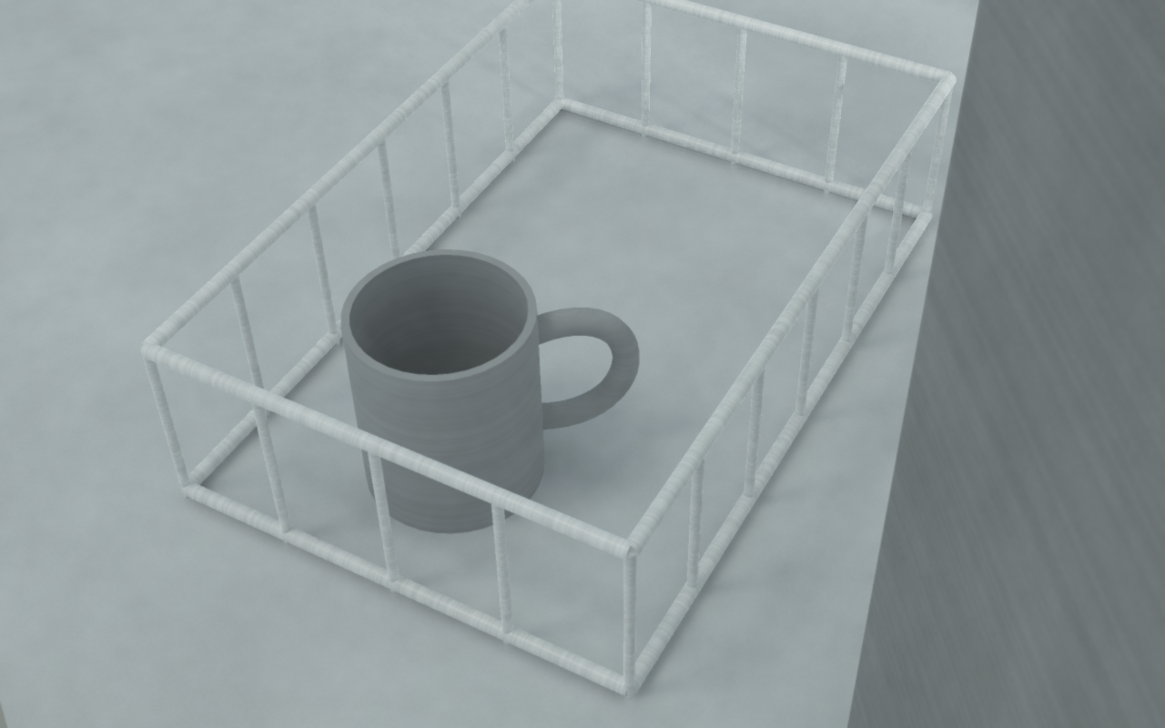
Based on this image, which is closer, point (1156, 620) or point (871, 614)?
point (1156, 620)

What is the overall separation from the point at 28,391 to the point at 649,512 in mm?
283

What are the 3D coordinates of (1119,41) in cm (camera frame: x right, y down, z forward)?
(7.9, -4.8, 23.1)

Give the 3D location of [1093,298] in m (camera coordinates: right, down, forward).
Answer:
(0.082, -0.010, 0.250)

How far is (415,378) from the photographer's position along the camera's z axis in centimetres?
50.9

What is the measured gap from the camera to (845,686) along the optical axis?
0.512 meters

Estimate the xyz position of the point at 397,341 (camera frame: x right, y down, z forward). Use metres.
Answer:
(-0.068, -0.008, 0.573)

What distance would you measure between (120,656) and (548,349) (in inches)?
8.03

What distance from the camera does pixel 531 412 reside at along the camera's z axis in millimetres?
546

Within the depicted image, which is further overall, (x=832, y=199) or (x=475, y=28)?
(x=475, y=28)

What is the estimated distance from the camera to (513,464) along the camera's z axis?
550 millimetres

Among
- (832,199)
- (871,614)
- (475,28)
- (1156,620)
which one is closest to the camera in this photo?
(1156,620)

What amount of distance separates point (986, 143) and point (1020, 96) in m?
0.020

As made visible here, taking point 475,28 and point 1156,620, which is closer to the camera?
point 1156,620

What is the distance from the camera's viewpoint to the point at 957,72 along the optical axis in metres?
0.766

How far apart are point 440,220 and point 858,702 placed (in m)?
0.320

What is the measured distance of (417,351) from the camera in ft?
1.909

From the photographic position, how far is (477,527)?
0.561 meters

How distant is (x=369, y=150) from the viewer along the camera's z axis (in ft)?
1.982

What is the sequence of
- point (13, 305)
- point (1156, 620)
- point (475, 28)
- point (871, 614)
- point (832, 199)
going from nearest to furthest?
point (1156, 620), point (871, 614), point (13, 305), point (832, 199), point (475, 28)

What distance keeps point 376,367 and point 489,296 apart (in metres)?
0.065

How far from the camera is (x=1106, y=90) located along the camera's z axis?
0.779ft

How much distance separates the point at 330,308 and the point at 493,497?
0.174 meters
